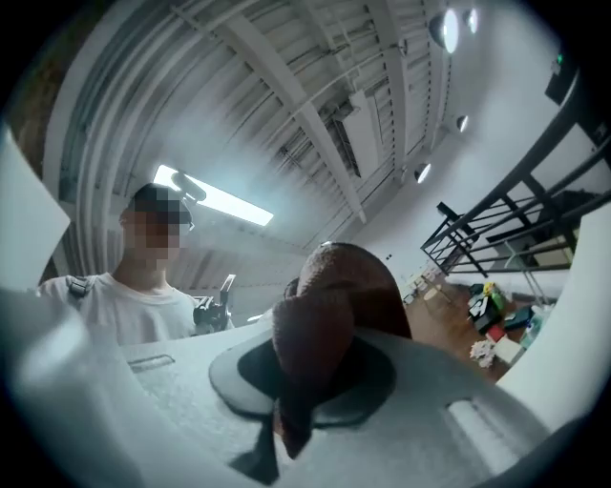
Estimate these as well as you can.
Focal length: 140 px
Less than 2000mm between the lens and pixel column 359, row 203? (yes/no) no
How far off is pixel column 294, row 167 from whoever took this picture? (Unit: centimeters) 197.0cm
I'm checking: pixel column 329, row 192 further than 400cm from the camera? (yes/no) no
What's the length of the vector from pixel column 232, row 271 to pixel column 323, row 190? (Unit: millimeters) 2501mm
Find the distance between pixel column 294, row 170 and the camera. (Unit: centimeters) 201.5cm
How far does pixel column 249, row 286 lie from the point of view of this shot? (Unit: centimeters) 366.9cm
